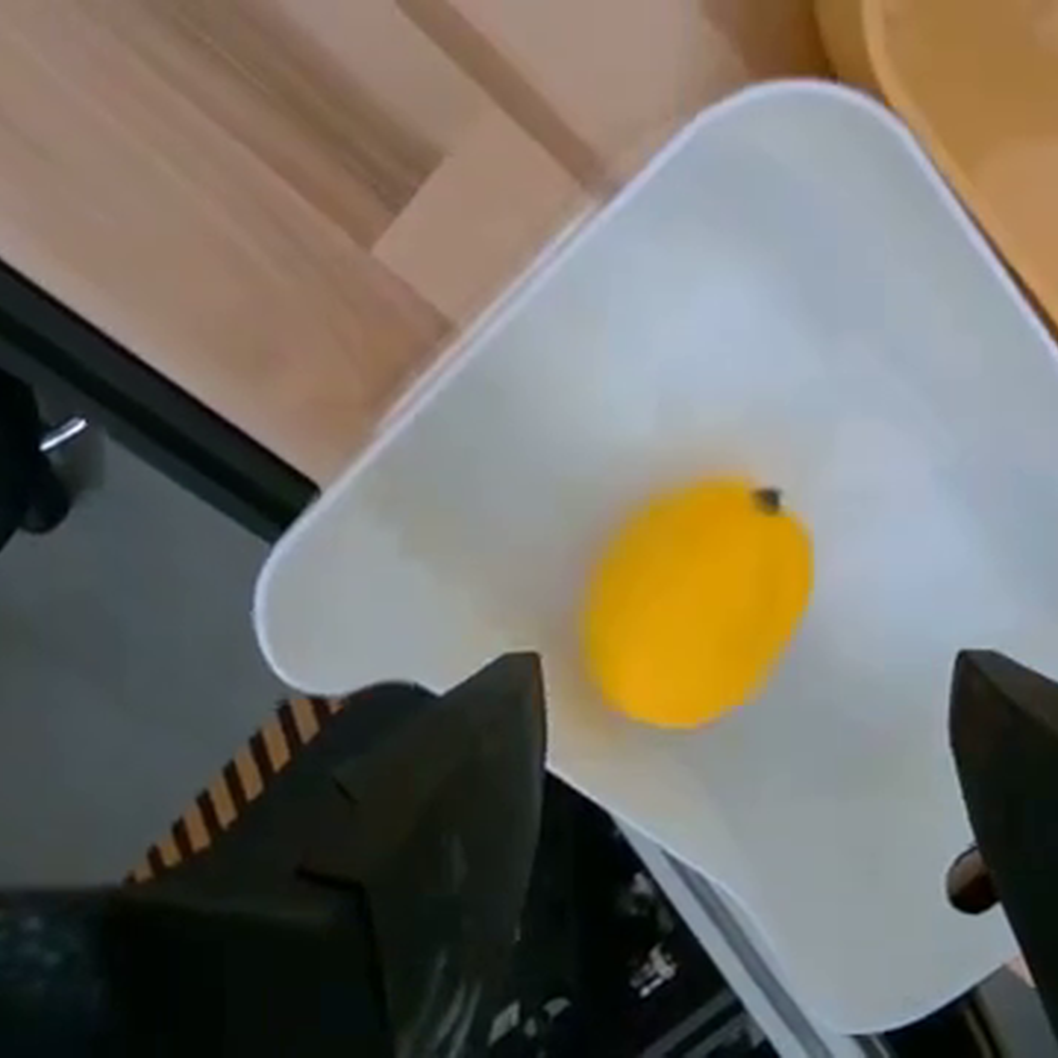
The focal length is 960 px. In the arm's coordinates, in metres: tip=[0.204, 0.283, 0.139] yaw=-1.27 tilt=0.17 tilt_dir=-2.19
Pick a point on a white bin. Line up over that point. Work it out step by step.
White bin: at (974, 530)
Going straight down, the gripper lands at: (652, 342)
Gap right in the image ≈ 0.089 m
Gap up in the image ≈ -0.056 m
Image right, in the arm's axes = (cos(yaw), sin(yaw)) = (cos(-1.27), sin(-1.27)) = (0.296, -0.955)
Image up, in the arm's axes = (-sin(yaw), cos(yaw)) = (0.955, 0.296)
Move = gap right × image right + gap up × image up = 0.089 × (0.296, -0.955) + (-0.056) × (0.955, 0.296) = (-0.027, -0.102) m
New position = tip + move = (0.204, 0.283) + (-0.027, -0.102) = (0.177, 0.181) m
Distance to move = √((-0.027)² + (-0.102)²) = 0.106 m
Lined up before the move (within 0.02 m)? 0.106 ≥ 0.02, so no
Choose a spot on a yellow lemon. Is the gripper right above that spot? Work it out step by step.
Yellow lemon: at (700, 601)
Going straight down, the gripper lands at: (652, 342)
Gap right in the image ≈ 0.008 m
Gap up in the image ≈ -0.052 m
Image right, in the arm's axes = (cos(yaw), sin(yaw)) = (cos(-1.27), sin(-1.27)) = (0.296, -0.955)
Image up, in the arm's axes = (-sin(yaw), cos(yaw)) = (0.955, 0.296)
Move = gap right × image right + gap up × image up = 0.008 × (0.296, -0.955) + (-0.052) × (0.955, 0.296) = (-0.047, -0.023) m
New position = tip + move = (0.204, 0.283) + (-0.047, -0.023) = (0.157, 0.260) m
Distance to move = √((-0.047)² + (-0.023)²) = 0.052 m
Lined up (within 0.02 m)? 0.052 ≥ 0.02, so no
